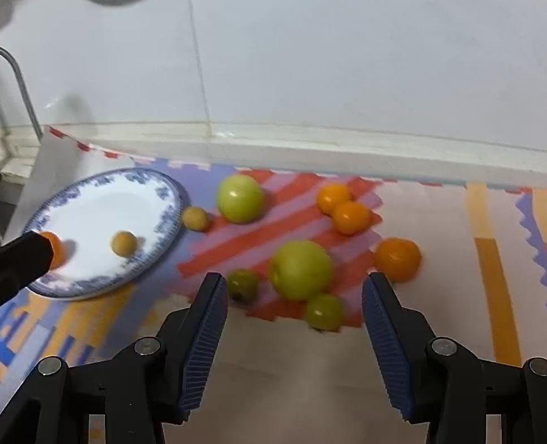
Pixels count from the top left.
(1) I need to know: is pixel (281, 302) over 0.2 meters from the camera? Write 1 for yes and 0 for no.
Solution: 1
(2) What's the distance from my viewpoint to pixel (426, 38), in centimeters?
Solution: ~27.2 centimeters
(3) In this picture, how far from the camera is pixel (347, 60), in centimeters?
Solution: ~31.2 centimeters
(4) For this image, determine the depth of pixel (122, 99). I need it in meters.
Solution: ~0.419 meters
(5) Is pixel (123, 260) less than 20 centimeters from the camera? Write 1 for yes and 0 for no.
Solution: 0
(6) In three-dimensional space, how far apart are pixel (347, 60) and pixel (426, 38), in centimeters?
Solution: ~8.4 centimeters
